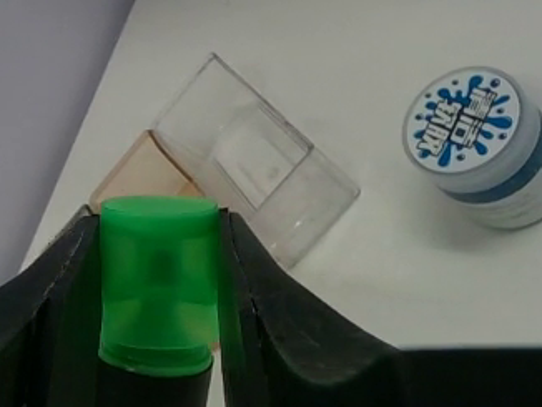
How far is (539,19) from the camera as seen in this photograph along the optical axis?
0.42 m

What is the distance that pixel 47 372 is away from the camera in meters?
0.08

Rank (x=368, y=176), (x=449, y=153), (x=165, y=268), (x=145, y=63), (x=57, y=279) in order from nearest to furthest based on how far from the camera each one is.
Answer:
(x=57, y=279), (x=165, y=268), (x=449, y=153), (x=368, y=176), (x=145, y=63)

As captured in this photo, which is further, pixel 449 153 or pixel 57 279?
pixel 449 153

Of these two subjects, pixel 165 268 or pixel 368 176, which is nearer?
pixel 165 268

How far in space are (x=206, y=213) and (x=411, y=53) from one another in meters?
0.37

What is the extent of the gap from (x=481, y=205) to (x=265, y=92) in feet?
0.82

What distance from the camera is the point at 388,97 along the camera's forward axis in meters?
0.47

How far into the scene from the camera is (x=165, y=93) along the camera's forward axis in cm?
64.8

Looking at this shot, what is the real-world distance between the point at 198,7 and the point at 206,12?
0.062 feet

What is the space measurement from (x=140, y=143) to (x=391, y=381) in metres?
0.51

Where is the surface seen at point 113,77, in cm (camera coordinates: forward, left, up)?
(73.2, 18.0, 14.5)

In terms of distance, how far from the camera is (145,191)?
1.812 ft

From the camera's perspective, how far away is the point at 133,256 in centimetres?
13.6

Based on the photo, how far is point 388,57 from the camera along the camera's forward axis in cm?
48.6

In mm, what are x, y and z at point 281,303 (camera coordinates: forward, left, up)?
(95, -1, -14)

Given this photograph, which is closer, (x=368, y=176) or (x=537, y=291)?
(x=537, y=291)

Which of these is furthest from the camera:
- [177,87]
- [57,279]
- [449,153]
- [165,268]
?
[177,87]

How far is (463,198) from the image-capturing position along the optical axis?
35.2 cm

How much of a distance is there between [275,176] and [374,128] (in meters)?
0.09

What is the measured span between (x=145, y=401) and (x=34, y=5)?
656mm

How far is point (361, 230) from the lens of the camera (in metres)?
0.44

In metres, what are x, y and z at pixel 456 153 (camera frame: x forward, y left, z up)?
(0.335, -0.090, 0.025)
